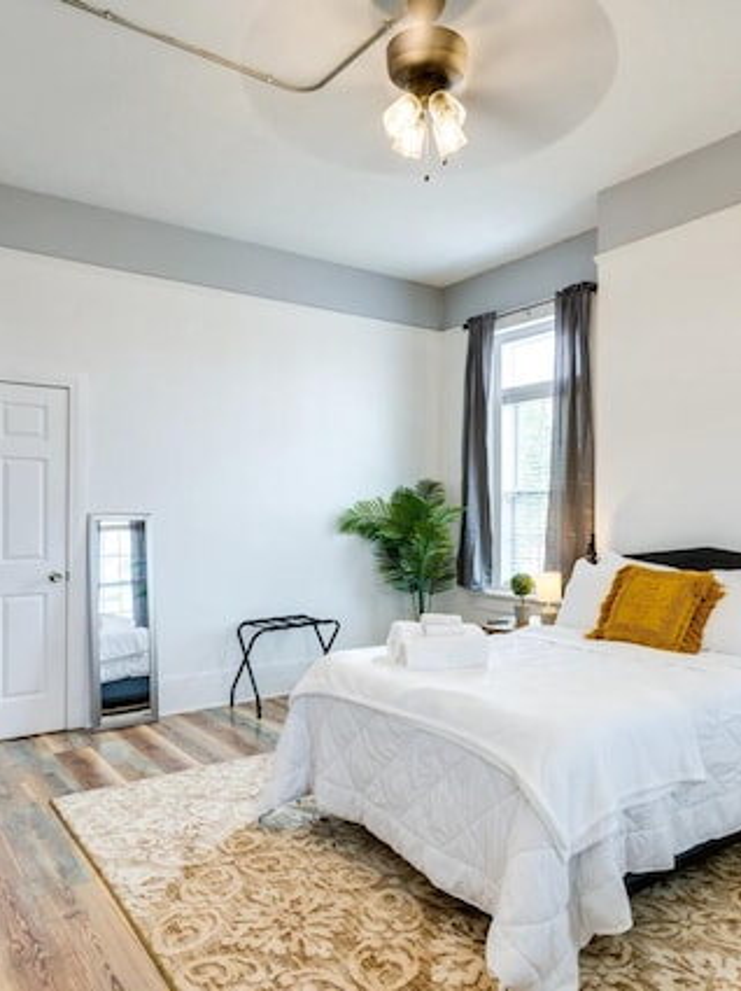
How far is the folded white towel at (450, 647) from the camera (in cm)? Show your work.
Endpoints: (403, 650), (488, 646)
Real size ≈ 31.8 cm
Apparent size = √((488 - 403)² + (650 - 646)²) = 85 px
Focal length ≈ 760 px
Depth = focal length × real size / apparent size = 760 × 31.8 / 85 = 284.3 cm
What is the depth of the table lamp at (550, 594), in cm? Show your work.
Endpoints: (548, 570), (548, 624)
Real size ≈ 32.8 cm
Apparent size = 624 - 570 = 54 px
Depth = focal length × real size / apparent size = 760 × 32.8 / 54 = 461.6 cm
